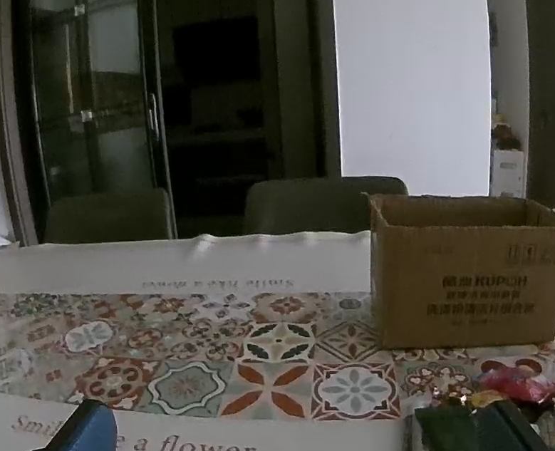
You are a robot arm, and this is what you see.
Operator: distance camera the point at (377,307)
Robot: Around 486 millimeters.
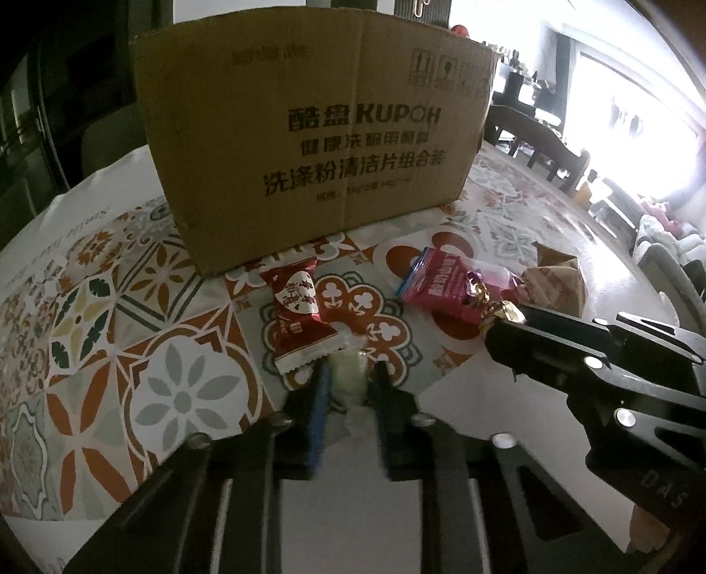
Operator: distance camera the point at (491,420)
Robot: Around 116 millimeters.
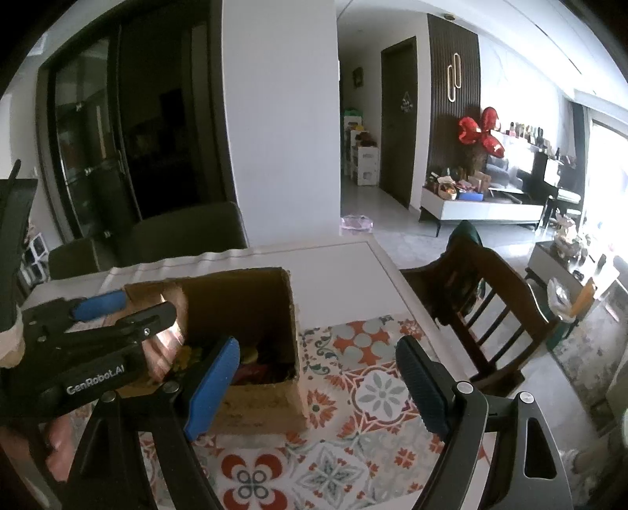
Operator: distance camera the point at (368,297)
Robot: Around 449 millimeters.
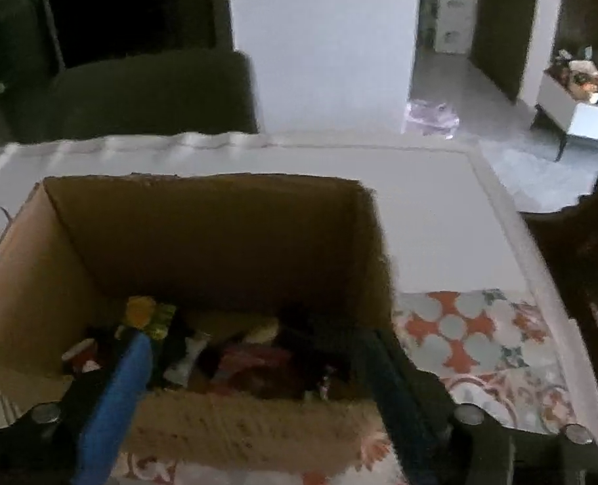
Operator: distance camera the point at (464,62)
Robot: Around 2964 millimeters.
